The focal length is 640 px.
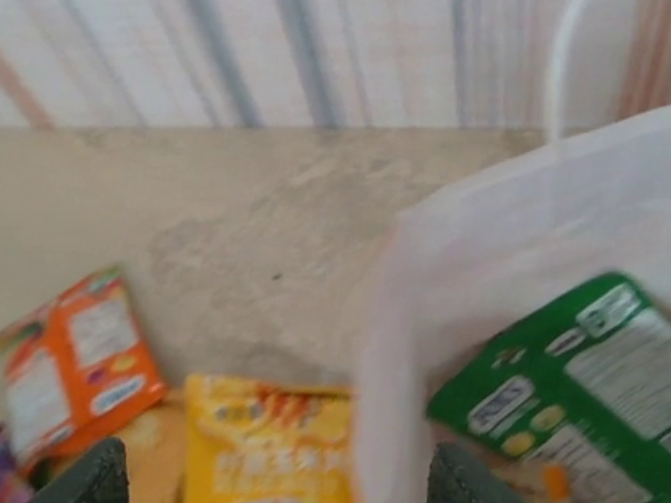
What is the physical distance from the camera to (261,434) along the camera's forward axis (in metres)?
0.438

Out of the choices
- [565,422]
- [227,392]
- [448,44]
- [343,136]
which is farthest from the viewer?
[343,136]

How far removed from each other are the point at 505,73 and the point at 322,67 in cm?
15.3

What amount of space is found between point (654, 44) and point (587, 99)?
6.5 cm

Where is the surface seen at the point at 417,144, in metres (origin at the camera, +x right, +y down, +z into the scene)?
(0.074, -0.097, 0.593)

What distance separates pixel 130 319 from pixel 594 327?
1.188 feet

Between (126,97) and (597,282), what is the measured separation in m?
0.507

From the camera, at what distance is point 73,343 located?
51.5 cm

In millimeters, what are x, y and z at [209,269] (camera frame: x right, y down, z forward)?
(-114, 16, 568)

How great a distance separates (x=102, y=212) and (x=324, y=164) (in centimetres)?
23.3

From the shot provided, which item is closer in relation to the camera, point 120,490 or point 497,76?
point 120,490

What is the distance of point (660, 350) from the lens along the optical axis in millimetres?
335

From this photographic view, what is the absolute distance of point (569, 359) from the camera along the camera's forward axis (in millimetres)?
345

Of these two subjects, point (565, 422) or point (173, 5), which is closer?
point (565, 422)

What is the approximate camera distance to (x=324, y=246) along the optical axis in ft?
1.822

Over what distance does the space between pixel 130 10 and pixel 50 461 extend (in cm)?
38.5

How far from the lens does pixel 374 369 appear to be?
0.720 feet

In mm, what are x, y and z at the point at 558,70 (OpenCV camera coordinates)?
(170, -139, 507)

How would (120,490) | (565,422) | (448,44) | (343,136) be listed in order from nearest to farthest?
(120,490) → (565,422) → (448,44) → (343,136)

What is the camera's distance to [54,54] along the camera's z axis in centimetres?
61.5

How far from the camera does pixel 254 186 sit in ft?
1.993

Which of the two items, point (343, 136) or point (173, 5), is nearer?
point (173, 5)

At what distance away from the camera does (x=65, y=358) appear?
1.660 ft
